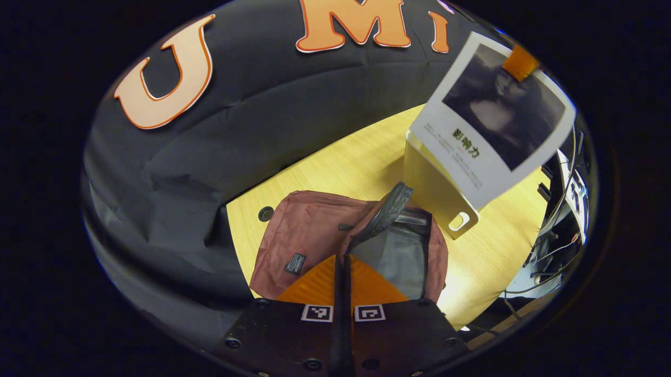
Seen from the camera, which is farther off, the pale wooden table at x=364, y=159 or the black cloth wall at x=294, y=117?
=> pale wooden table
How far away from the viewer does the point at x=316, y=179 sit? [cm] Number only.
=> 52.9
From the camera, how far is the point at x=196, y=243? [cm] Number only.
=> 36.7
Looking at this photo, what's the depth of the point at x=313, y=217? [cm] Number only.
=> 35.6
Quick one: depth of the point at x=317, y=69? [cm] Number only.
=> 31.7
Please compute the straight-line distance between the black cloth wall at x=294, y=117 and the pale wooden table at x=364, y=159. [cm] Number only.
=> 26.2
